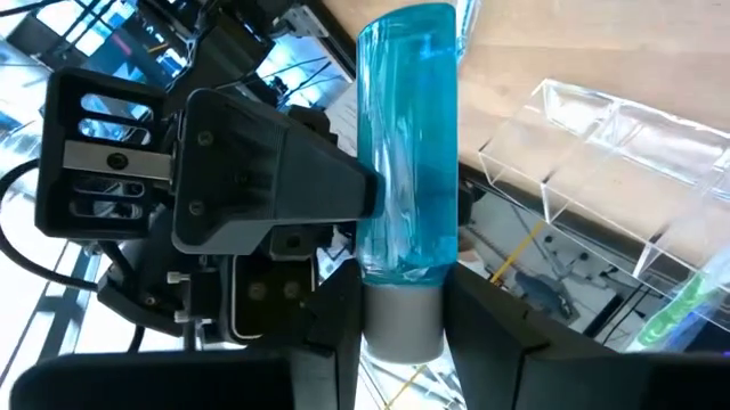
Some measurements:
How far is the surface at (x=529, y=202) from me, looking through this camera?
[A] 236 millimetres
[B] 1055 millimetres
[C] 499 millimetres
C
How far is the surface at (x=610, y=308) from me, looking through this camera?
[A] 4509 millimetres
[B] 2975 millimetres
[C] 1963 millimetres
B
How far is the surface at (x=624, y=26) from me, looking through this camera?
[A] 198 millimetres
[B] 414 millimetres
A
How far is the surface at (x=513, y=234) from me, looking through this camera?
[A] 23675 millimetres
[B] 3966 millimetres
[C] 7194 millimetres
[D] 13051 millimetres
B
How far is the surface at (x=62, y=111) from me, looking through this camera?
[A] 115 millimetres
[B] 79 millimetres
A
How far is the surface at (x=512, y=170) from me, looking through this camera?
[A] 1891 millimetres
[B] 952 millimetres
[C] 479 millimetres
C
